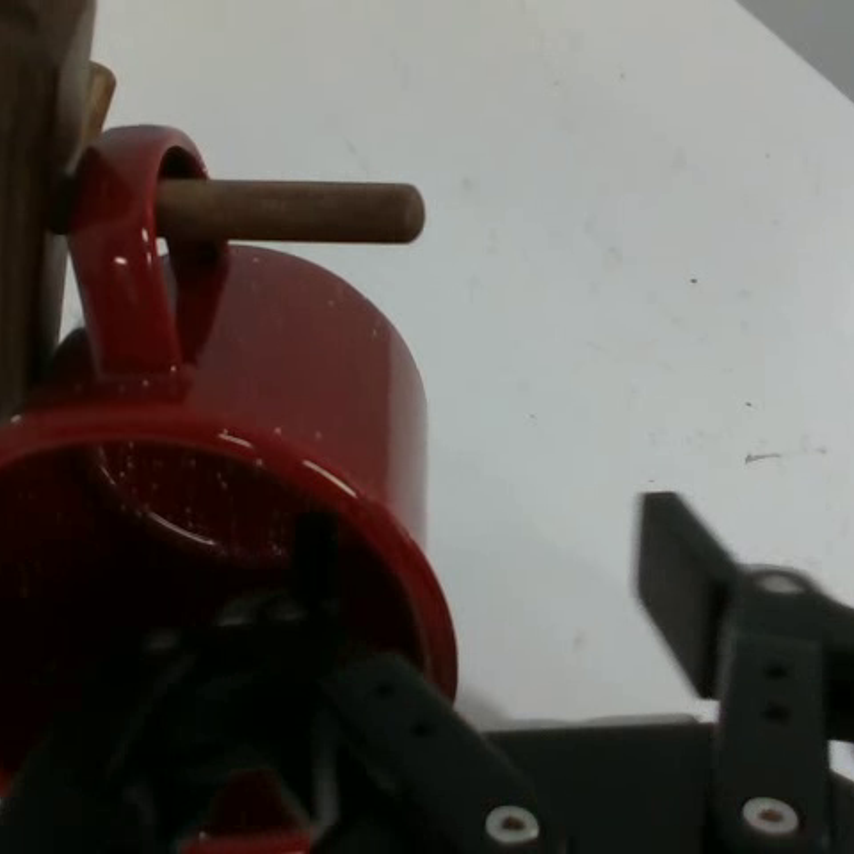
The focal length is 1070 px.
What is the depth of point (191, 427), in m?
0.164
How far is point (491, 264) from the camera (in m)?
0.547
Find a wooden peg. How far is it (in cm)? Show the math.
Pixel: (294, 212)
Edge pixels: (157, 209), (424, 214)
Size in pixels = √((424 - 157)² + (214 - 209)²) = 267 px
Physical size ≈ 4.3 cm
Depth = focal length · physical size / size in pixels = 1070 · 4.3 / 267 = 17.2 cm
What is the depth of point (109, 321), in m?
0.173
